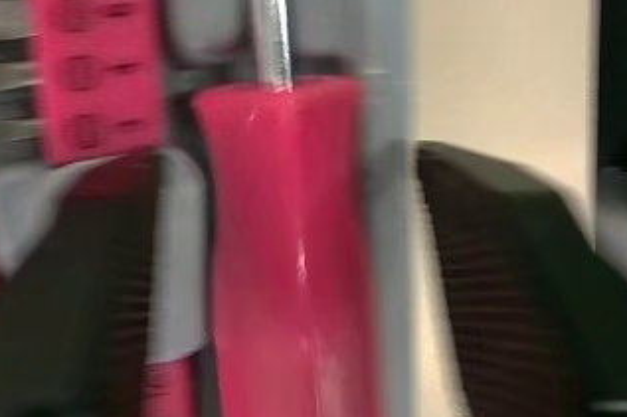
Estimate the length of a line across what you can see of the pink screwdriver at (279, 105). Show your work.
Physical size ≈ 2.1 cm
Opposite edges: (198, 111), (360, 100)
Apparent size = √((360 − 198)² + (111 − 100)²) = 162 px
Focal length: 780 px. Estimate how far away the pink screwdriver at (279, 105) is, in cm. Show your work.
Distance = focal length × physical size / apparent size = 780 × 2.1 / 162 = 10.1 cm
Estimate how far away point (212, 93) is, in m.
0.102
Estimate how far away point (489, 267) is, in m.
0.076
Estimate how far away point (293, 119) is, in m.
0.091
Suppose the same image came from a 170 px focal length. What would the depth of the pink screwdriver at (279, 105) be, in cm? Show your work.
Distance = focal length × physical size / apparent size = 170 × 2.1 / 162 = 2.2 cm
